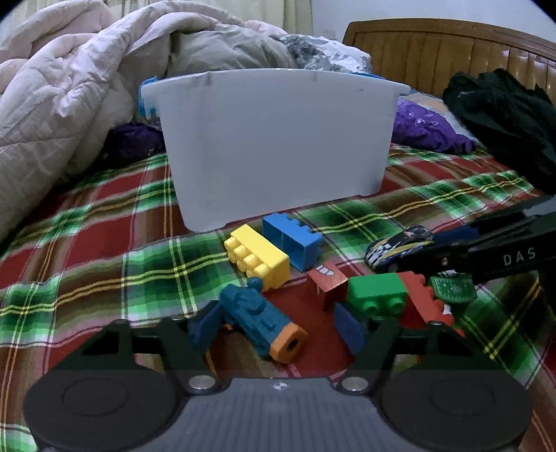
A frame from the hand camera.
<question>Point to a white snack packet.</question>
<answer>white snack packet not found</answer>
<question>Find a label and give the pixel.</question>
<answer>label not found</answer>
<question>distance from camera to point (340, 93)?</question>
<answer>~0.198 m</answer>
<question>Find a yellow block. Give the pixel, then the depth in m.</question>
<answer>(257, 257), 0.171 m</answer>
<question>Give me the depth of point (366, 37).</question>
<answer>~1.155 m</answer>
